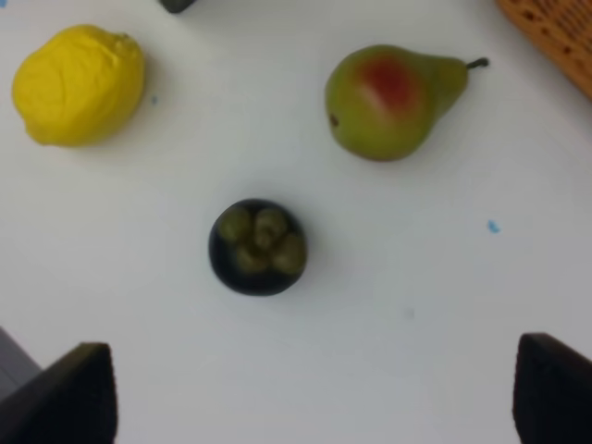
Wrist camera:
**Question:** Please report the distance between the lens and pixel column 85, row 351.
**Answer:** 11.1 centimeters

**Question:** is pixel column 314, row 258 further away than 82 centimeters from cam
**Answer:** no

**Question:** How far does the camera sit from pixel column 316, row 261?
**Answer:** 38.2 centimeters

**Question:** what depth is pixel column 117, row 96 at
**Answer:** 33.6 centimeters

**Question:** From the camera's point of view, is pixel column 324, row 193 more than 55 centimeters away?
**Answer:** no

